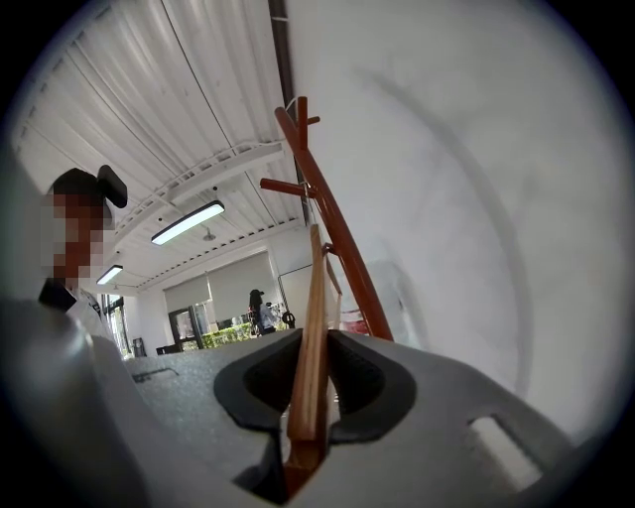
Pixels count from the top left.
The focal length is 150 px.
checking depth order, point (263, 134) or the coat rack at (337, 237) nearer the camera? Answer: The coat rack at (337, 237)
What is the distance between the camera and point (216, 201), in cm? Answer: ~151 centimeters
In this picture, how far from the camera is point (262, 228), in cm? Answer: ~315 centimeters
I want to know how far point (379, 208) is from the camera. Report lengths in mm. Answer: ~509 millimeters
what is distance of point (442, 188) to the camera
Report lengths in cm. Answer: ~24 centimeters
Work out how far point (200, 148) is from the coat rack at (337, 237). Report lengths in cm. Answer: ~187 centimeters
